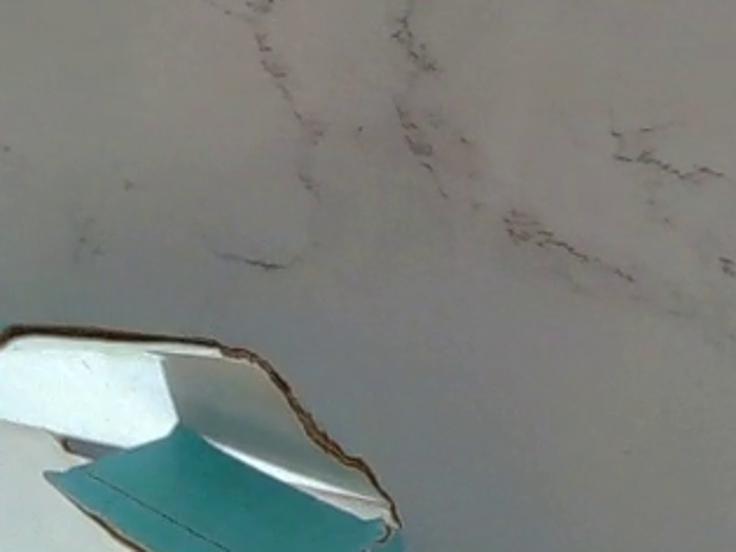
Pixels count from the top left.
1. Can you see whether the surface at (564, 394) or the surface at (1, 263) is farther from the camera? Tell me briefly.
The surface at (1, 263).
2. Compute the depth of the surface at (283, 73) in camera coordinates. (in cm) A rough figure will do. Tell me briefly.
I'd estimate 22 cm.
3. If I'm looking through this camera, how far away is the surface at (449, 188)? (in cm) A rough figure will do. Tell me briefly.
About 21 cm.
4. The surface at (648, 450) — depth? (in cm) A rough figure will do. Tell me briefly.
That's 20 cm.
